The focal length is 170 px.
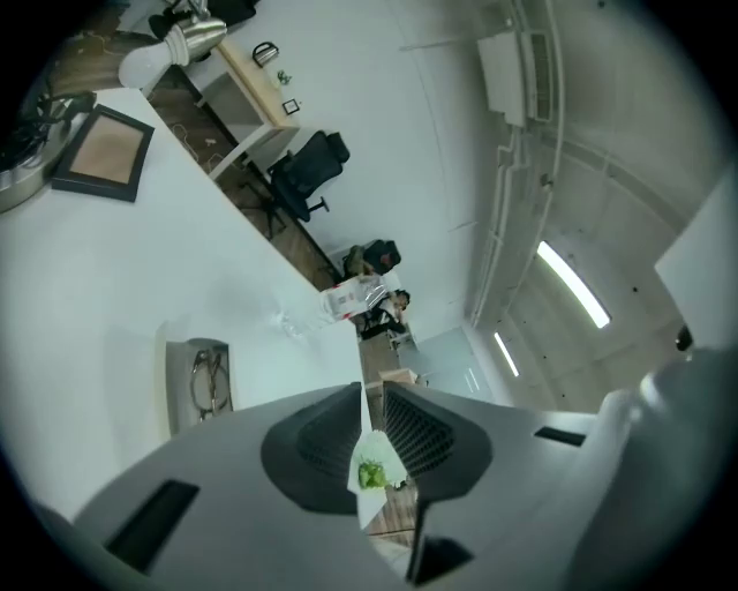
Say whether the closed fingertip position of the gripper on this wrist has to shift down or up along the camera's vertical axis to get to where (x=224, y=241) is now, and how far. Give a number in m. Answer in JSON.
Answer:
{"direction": "up", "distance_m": 0.153}

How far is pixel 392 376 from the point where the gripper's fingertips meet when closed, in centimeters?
178.1

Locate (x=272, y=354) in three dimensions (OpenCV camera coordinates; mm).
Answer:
(-170, 101, 277)

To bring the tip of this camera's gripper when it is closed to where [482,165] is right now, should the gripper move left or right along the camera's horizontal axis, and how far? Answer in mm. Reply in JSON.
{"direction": "right", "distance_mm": 1640}

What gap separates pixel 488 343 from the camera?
433.1 centimetres

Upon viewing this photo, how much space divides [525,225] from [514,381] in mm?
4046

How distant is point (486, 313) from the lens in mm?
4489

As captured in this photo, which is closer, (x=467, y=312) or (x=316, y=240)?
(x=316, y=240)

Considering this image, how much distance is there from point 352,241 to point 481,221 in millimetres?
2319

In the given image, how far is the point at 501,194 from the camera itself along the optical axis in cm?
181.7

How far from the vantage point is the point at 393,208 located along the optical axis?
227.3 centimetres

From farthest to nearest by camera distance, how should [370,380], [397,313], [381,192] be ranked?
[397,313] → [370,380] → [381,192]

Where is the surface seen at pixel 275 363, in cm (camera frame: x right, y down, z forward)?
(-16.5, 11.4, 27.3)

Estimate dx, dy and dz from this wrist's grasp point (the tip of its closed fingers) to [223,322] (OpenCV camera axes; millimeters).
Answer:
(-220, -17, 98)

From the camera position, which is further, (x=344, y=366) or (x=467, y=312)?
(x=467, y=312)

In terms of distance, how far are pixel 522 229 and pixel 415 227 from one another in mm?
1931

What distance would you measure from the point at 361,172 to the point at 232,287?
219.4cm

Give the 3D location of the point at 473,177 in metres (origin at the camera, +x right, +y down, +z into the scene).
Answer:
(1.533, -1.779, 2.029)

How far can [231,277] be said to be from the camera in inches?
9.67

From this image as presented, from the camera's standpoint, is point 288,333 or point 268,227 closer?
point 288,333

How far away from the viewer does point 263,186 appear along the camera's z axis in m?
1.657

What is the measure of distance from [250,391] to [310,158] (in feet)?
6.477

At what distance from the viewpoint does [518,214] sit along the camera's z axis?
2228mm

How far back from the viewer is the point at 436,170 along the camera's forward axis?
1.928 metres

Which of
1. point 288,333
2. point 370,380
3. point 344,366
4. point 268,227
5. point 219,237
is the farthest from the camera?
point 370,380

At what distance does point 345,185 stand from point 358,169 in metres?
0.250

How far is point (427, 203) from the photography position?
229.1cm
